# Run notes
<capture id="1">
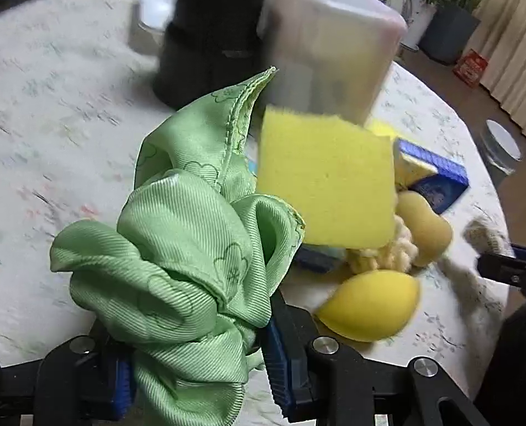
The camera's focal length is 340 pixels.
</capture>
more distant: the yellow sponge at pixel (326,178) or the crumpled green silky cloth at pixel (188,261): The yellow sponge.
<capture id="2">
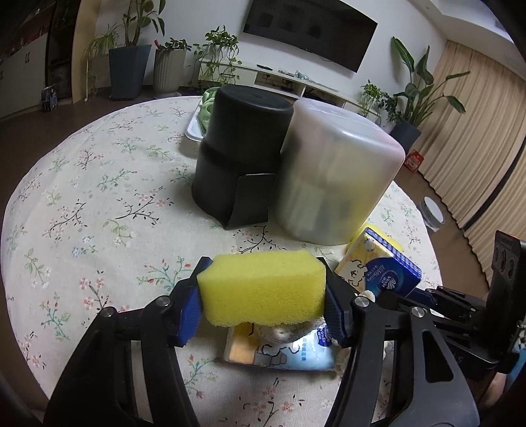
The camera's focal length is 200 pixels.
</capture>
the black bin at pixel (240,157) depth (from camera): 0.158 m.
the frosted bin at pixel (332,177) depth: 0.154 m.
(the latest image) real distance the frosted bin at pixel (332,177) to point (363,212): 0.061 m.
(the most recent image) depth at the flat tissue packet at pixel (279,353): 0.101 m.
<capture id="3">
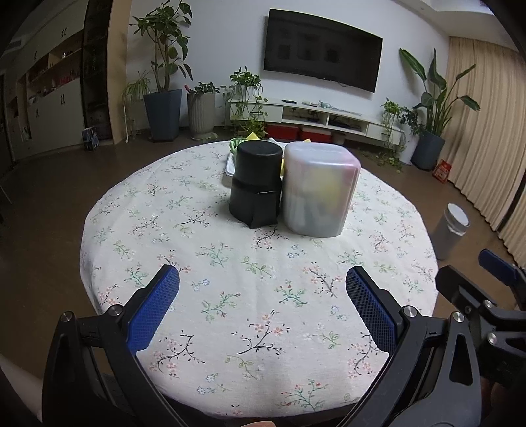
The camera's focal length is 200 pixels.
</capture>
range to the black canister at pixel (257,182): 0.287 m.
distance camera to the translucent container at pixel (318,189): 0.265 m.
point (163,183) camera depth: 0.393 m.
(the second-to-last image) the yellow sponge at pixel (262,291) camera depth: 0.084 m.
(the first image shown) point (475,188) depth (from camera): 0.344 m.
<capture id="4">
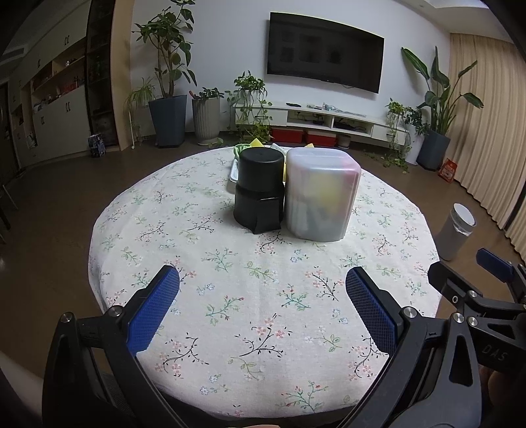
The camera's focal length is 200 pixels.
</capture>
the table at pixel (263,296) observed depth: 0.231 m.
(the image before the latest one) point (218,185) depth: 0.403 m.
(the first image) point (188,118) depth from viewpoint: 0.103 m.
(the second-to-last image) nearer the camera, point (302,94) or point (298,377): Point (298,377).
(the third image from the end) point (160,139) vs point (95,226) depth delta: 0.119 m.
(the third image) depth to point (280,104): 1.775 m.
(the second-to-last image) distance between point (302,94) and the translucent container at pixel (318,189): 2.136 m.
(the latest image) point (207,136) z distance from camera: 1.888 m.
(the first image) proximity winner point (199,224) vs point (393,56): Point (199,224).
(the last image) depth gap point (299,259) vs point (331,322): 0.078 m.
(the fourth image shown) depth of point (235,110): 1.745 m.
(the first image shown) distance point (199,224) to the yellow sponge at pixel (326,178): 0.080 m.
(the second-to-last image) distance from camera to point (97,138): 1.773 m.
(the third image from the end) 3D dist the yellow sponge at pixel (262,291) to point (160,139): 0.272 m.
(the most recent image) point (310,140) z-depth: 2.084 m.
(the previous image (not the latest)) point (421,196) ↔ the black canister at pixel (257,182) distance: 1.932 m.
